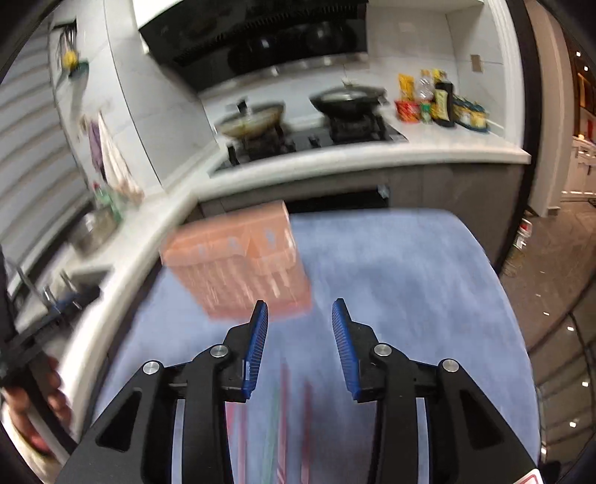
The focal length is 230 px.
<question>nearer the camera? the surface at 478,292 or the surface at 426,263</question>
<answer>The surface at 478,292.</answer>
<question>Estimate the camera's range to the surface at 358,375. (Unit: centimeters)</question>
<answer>Around 6.8 cm.</answer>
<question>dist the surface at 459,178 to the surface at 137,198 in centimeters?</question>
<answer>Around 124.4 cm.</answer>
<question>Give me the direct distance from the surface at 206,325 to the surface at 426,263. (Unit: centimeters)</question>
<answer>Around 38.1 cm.</answer>
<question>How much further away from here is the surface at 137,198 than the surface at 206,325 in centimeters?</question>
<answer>Around 41.4 cm.</answer>
